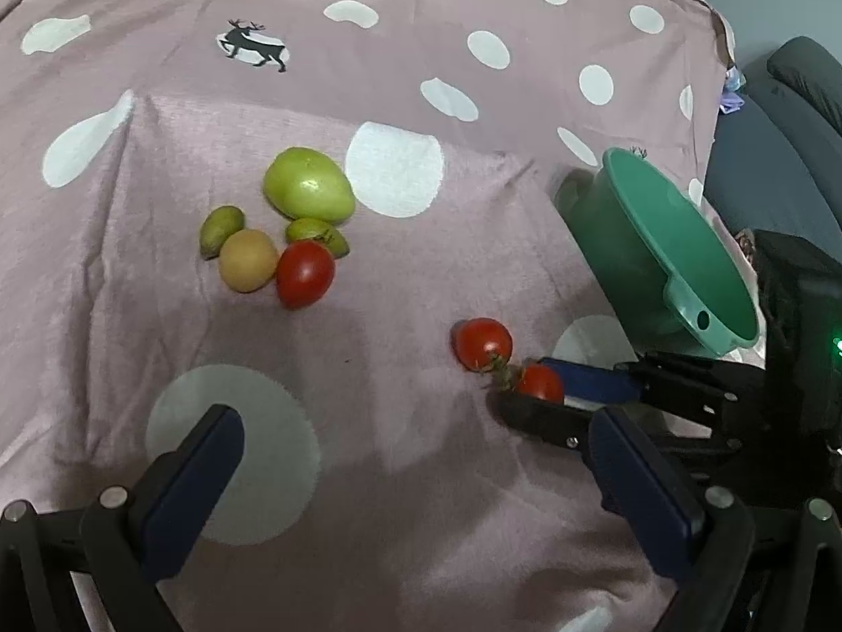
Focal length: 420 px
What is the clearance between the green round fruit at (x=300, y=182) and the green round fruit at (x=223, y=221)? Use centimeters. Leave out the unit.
2
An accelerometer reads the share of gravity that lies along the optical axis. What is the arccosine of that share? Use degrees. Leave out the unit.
42
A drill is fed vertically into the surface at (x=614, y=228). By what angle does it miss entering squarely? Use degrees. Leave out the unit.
78
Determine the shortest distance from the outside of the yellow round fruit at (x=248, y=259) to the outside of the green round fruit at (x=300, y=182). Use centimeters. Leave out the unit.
3
